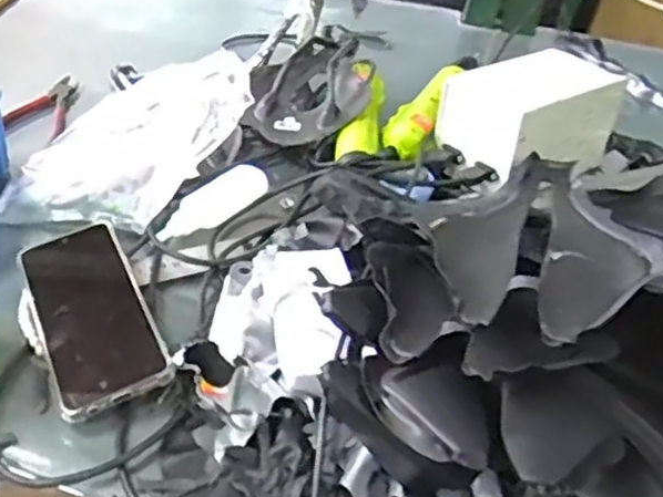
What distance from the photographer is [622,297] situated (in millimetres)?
522

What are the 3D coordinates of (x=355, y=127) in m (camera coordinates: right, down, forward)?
(0.022, -0.114, 0.720)

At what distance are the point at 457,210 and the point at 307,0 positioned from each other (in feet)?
1.24

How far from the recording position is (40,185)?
64.6 centimetres

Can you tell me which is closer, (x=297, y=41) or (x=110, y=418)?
(x=110, y=418)

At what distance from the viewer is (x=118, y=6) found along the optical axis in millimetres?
959

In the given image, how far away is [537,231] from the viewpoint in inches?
24.61

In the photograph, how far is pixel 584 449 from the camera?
497 mm

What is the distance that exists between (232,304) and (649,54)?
721mm

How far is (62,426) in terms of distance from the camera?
0.51 m

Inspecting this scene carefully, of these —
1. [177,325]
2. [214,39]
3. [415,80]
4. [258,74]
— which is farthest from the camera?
[415,80]

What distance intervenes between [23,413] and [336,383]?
210 millimetres

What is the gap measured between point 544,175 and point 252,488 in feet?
1.21

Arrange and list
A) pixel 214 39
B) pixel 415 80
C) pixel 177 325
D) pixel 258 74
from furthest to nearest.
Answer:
pixel 415 80, pixel 214 39, pixel 258 74, pixel 177 325

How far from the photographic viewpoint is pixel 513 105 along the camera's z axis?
86.5 centimetres

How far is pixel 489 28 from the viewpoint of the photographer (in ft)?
3.37

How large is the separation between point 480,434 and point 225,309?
20.8cm

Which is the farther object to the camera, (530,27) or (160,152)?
(530,27)

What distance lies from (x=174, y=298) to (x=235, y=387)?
11.7cm

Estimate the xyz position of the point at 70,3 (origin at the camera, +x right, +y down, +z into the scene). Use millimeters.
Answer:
(-345, -323, 957)

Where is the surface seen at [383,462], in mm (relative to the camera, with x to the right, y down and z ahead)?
(30, 132, 498)

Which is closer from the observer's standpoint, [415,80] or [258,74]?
[258,74]

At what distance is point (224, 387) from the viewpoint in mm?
528
